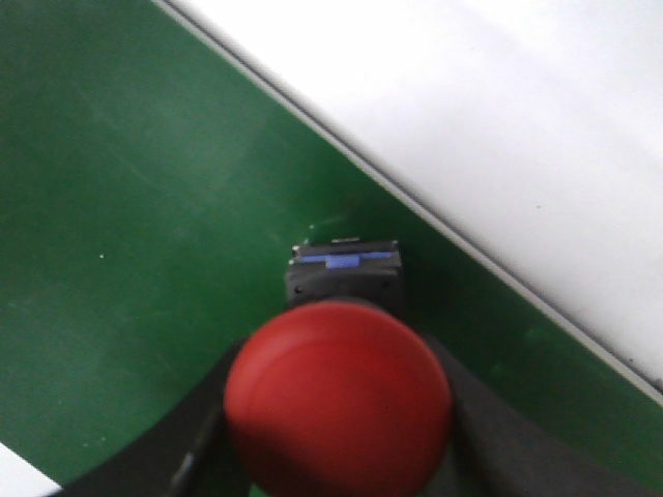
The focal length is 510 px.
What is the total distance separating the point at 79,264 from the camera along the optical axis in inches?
6.31

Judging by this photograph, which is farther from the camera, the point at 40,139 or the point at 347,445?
the point at 40,139

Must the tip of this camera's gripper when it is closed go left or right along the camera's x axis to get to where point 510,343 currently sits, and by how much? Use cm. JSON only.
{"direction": "right", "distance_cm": 5.1}

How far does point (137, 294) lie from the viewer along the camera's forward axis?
160 mm

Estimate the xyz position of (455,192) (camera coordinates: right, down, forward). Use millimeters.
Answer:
(53, -18, 212)

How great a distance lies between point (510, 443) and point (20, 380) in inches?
6.29

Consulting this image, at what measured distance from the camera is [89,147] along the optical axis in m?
0.15

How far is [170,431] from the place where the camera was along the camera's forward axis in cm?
7.7

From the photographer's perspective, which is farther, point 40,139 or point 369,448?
point 40,139

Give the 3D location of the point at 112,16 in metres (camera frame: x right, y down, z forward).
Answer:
(-0.062, -0.063, 0.148)

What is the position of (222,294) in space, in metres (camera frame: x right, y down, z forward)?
(-0.033, 0.018, 0.157)

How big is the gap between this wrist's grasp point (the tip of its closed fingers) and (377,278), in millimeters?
24

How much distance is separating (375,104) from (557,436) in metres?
0.14

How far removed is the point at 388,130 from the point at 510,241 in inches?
2.69

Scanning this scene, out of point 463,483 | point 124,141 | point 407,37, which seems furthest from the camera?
point 407,37

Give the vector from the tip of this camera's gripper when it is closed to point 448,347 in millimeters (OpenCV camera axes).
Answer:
(33, 2, 38)

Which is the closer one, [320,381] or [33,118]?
[320,381]

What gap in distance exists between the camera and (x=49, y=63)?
15.1 cm

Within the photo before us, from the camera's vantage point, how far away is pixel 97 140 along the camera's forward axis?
15.3 cm

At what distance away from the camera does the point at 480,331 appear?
0.15 meters

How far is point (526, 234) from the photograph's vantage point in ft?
0.70

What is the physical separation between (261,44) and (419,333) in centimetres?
14.4

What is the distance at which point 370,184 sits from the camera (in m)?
0.15

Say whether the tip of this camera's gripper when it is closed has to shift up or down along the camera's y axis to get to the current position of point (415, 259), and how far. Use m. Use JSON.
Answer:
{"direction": "up", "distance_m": 0.025}

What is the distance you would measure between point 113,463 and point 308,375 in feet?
0.10

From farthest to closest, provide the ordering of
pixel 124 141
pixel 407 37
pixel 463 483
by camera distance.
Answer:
pixel 407 37, pixel 124 141, pixel 463 483

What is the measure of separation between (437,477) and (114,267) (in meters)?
0.12
